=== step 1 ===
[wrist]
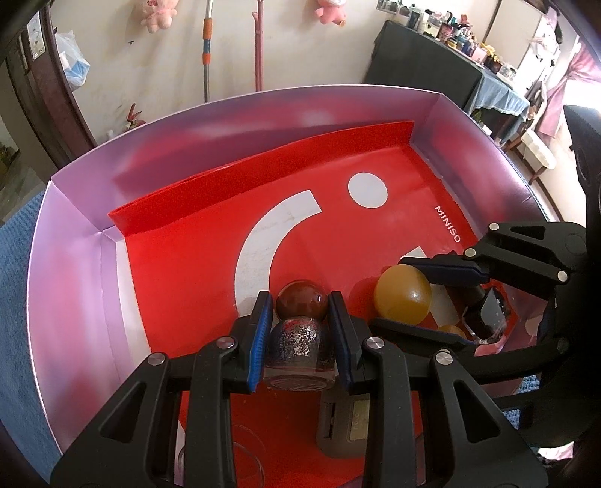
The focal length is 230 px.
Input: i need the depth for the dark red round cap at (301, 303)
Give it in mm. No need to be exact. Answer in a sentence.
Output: I'd say 106 millimetres.
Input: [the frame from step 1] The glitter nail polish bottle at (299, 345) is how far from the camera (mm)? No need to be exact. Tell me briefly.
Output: Estimated at 87 millimetres.
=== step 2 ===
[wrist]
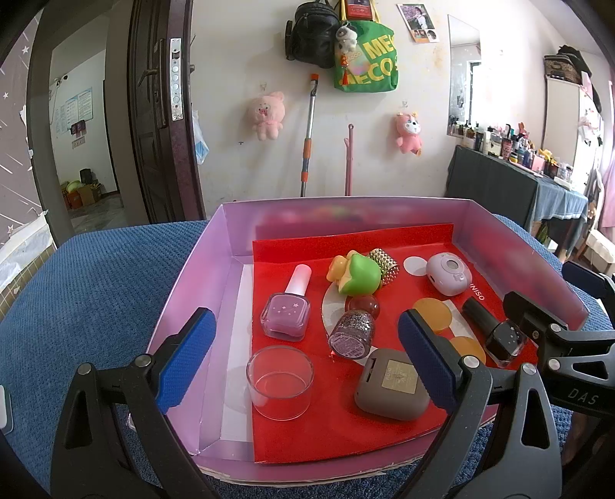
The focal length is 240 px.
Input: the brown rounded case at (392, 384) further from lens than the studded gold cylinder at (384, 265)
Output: No.
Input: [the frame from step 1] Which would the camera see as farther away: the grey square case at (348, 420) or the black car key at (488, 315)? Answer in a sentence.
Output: The black car key is the farther one.
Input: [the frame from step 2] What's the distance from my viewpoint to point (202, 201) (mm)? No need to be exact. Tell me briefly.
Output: About 631 millimetres from the camera.
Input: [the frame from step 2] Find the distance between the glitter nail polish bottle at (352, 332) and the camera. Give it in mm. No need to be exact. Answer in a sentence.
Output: I'd estimate 150 millimetres.
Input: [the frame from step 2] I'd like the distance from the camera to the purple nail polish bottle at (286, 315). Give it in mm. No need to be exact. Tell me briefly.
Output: 175 millimetres.
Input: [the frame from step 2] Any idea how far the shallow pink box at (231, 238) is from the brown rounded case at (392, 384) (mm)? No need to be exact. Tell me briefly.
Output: ~213 millimetres
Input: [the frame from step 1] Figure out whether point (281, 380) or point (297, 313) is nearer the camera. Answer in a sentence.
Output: The closer one is point (281, 380).
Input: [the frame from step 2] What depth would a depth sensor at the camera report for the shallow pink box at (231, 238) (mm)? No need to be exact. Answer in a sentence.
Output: The depth is 255 millimetres.
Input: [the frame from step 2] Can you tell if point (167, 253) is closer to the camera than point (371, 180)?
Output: Yes.
